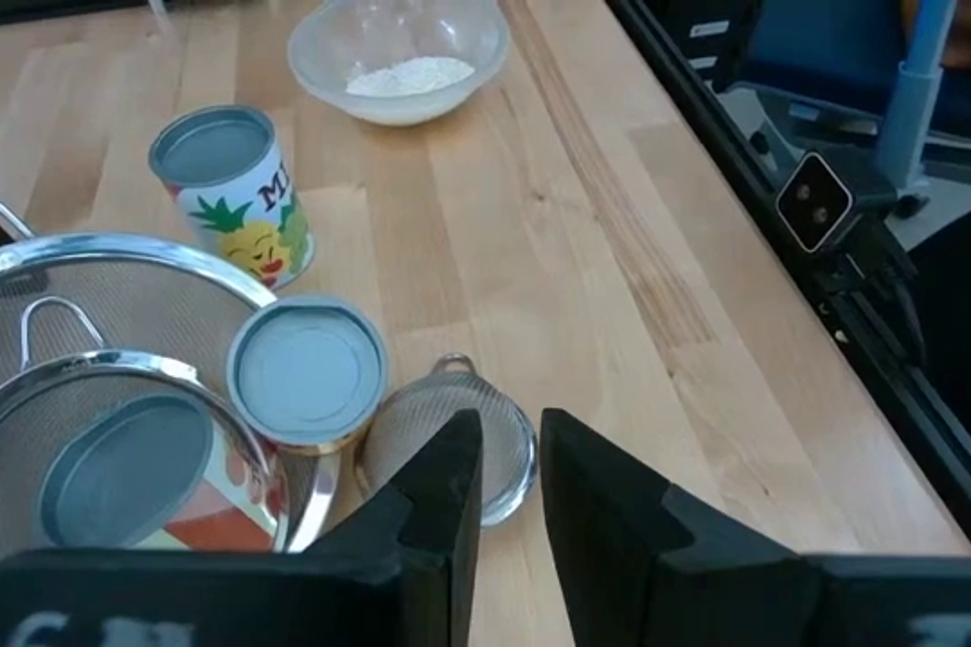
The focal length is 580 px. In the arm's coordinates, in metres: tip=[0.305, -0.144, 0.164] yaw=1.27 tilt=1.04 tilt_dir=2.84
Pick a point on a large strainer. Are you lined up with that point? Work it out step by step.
Large strainer: pixel (35, 324)
Where the gripper would land, going straight down: (484, 633)
Error right in the image ≈ -0.175 m
Error up in the image ≈ 0.091 m
Image right, in the arm's axes = (cos(yaw), sin(yaw)) = (cos(1.27), sin(1.27)) = (0.296, 0.955)
Image up, in the arm's axes = (-sin(yaw), cos(yaw)) = (-0.955, 0.296)
Move = error right × image right + error up × image up = -0.175 × (0.296, 0.955) + 0.091 × (-0.955, 0.296) = (-0.139, -0.140) m
New position = tip + move = (0.305, -0.144) + (-0.139, -0.140) = (0.166, -0.284) m
Distance to move = √((-0.139)² + (-0.140)²) = 0.197 m
Lined up (within 0.02 m)? 0.197 ≥ 0.02, so no
